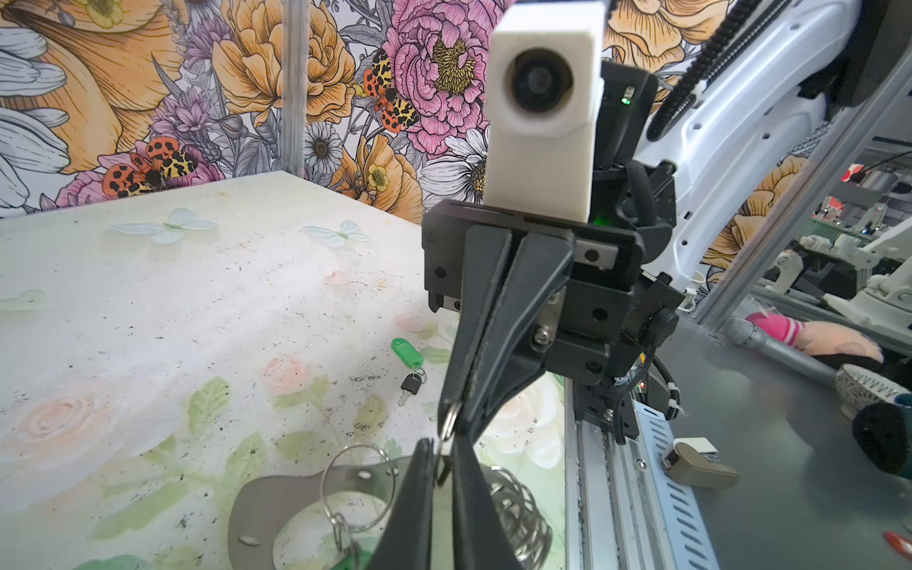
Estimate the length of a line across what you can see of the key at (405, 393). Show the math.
Physical span ~ 3.8 cm
Edge pixels: (399, 405), (418, 373)
Apparent span = sqrt((418 - 399)**2 + (405 - 373)**2) = 37 px
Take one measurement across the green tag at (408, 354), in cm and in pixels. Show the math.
Physical span ~ 4.8 cm
Edge pixels: (394, 339), (420, 368)
Apparent span = sqrt((420 - 394)**2 + (368 - 339)**2) = 39 px
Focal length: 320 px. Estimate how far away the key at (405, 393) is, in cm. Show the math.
Distance from the camera = focal length * physical span / apparent span = 320 * 3.8 / 37 = 32.9 cm
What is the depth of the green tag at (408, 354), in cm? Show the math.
Distance from the camera = focal length * physical span / apparent span = 320 * 4.8 / 39 = 39.4 cm
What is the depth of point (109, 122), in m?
0.496
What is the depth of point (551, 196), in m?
0.142
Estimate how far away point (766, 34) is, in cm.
25.9
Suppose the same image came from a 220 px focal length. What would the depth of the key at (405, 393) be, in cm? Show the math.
Distance from the camera = focal length * physical span / apparent span = 220 * 3.8 / 37 = 22.6 cm
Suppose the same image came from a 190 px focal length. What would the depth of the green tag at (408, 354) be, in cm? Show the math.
Distance from the camera = focal length * physical span / apparent span = 190 * 4.8 / 39 = 23.4 cm
